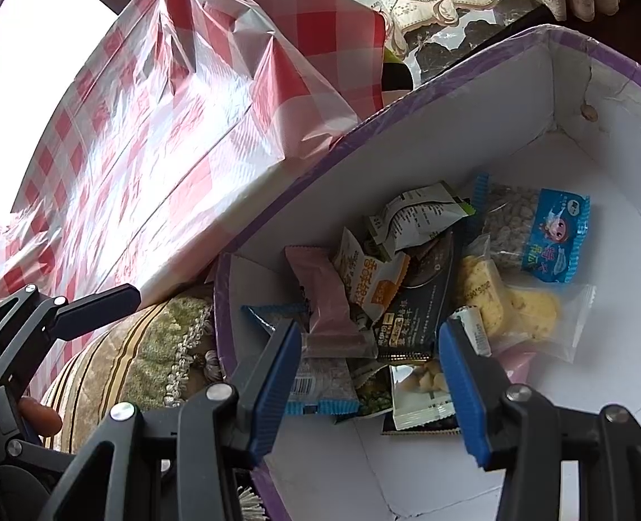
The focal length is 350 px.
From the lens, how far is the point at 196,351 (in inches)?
8.55

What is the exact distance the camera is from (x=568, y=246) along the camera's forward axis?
19.8cm

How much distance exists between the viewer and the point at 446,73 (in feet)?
0.617

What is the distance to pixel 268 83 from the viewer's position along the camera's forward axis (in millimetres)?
223

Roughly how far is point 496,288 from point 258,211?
165 mm

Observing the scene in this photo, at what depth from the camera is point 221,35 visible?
0.254 meters

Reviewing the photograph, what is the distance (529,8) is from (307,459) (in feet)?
3.937

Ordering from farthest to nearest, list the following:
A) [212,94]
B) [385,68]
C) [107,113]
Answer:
1. [107,113]
2. [385,68]
3. [212,94]

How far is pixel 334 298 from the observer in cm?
26.3

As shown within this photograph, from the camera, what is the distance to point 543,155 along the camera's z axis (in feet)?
0.789

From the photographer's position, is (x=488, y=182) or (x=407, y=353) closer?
(x=407, y=353)

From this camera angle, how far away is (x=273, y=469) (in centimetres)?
18.9

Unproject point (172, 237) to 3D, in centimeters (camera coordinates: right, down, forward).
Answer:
(-11.8, -1.6, 25.6)

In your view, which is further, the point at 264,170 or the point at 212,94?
the point at 212,94

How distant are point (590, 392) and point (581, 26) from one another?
1123 millimetres

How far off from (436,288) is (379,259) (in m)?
0.047

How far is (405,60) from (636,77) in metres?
0.947

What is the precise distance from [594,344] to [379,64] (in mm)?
431

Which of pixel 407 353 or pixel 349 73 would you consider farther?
pixel 349 73

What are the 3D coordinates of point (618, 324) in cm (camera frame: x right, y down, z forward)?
(20.4, 5.0, 17.0)

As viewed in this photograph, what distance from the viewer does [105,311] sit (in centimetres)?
16.0

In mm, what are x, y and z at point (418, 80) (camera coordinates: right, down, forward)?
(266, -514, 858)

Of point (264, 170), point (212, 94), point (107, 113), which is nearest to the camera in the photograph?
point (264, 170)
